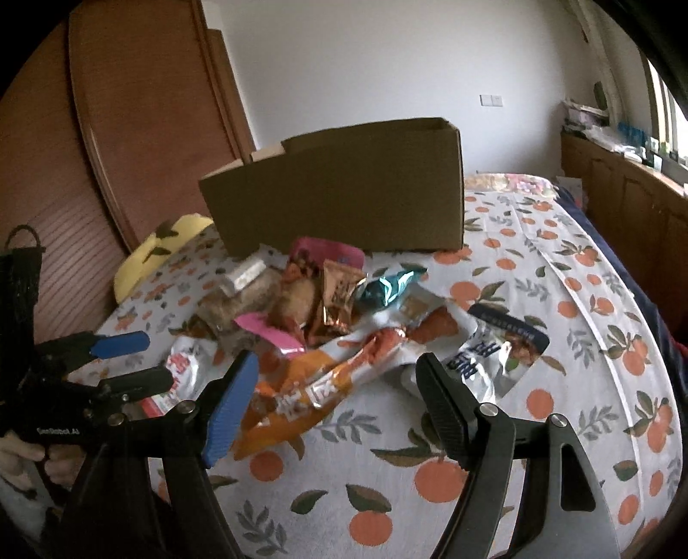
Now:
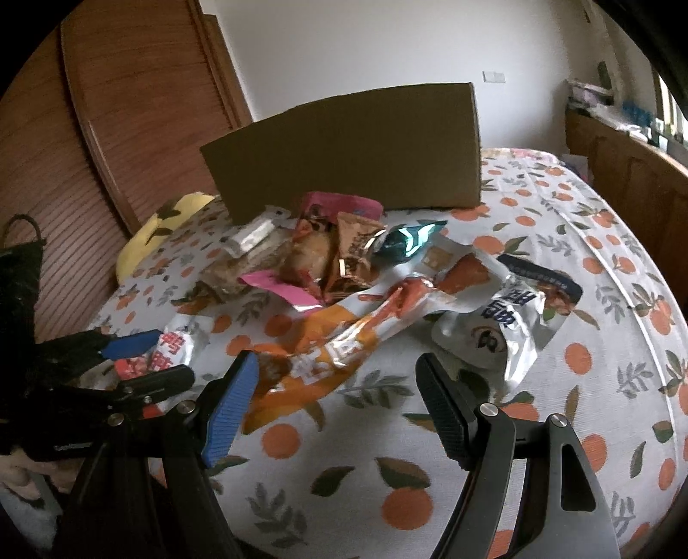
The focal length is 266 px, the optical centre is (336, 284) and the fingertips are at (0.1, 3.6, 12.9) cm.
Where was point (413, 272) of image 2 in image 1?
[389, 321]
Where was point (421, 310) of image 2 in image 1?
[392, 359]
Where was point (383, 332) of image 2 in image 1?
[357, 378]
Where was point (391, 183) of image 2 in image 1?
[379, 225]
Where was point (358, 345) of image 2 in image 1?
[334, 389]
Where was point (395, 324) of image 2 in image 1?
[368, 372]
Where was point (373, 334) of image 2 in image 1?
[348, 380]
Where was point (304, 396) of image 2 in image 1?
[286, 431]
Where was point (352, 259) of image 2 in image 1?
[334, 307]
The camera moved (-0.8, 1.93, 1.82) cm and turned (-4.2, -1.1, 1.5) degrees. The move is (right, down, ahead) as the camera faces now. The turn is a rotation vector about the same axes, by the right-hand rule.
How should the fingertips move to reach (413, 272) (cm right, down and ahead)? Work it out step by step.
Same point in image 1: (389, 321)
Lens distortion: small
Corrected for the turn = (389, 321) rotated by (4.2, 1.1, -1.5) degrees = (395, 300)
Shift in y = 300 − 272 = 28 px
Pixels from centre = 300 − 284 = 16 px
Depth = (focal length × move down − pixels from centre × move ahead) ÷ shift = (266 × 1.93 − 16 × 1.82) ÷ 28 = (513.38 − 29.12) ÷ 28 = 484.26 ÷ 28 = 17.3 cm
Right of the camera = (x − centre x) × depth ÷ focal length = (413 − 336) × 17.3 ÷ 266 = 5.0 cm
Down from the camera = (y − centre y) × depth ÷ focal length = (272 − 284) × 17.3 ÷ 266 = -0.8 cm
Offset = (right, down, depth) − fingertips = (5.0, -0.8, 17.3) − (0.1, 3.6, 12.9) = (4.9, -4.4, 4.4) cm
Between the fingers? no
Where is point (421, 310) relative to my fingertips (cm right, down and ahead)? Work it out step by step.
Same point in image 1: (392, 359)
Lens distortion: too large to triangulate
Depth by eye ≈ 13.7 cm
Right of the camera = (x − centre x) × depth ÷ focal length = (421 − 336) × 13.7 ÷ 266 = 4.4 cm
Down from the camera = (y − centre y) × depth ÷ focal length = (310 − 284) × 13.7 ÷ 266 = 1.3 cm
Offset = (right, down, depth) − fingertips = (4.4, 1.3, 13.7) − (0.1, 3.6, 12.9) = (4.3, -2.3, 0.8) cm
Between the fingers? no
